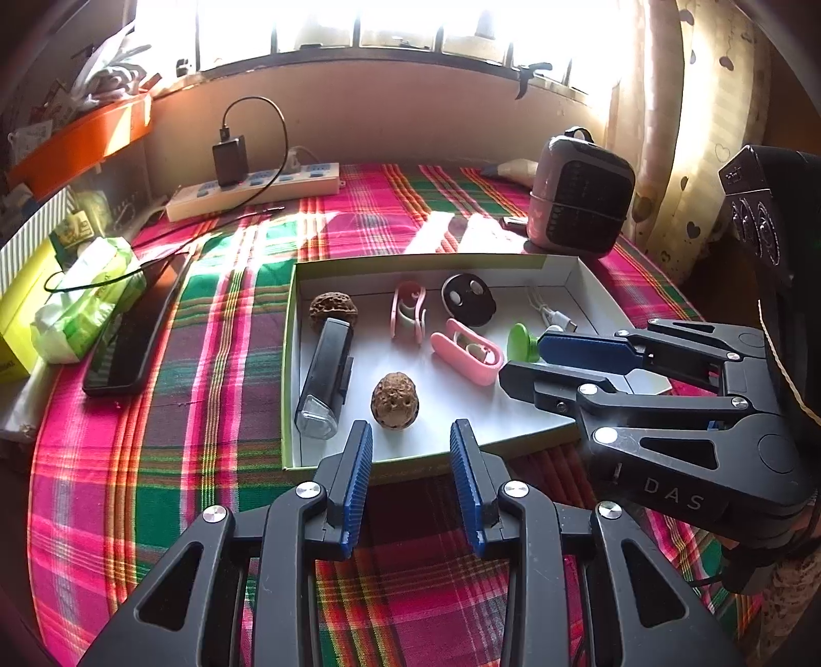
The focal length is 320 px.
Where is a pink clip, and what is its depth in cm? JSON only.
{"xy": [477, 357], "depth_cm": 19.6}
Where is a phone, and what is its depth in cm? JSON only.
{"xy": [141, 334], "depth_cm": 18.5}
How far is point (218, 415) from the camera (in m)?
0.163
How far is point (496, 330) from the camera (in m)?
0.227
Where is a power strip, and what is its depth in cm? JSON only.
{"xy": [314, 179], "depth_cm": 34.9}
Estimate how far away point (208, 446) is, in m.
0.150
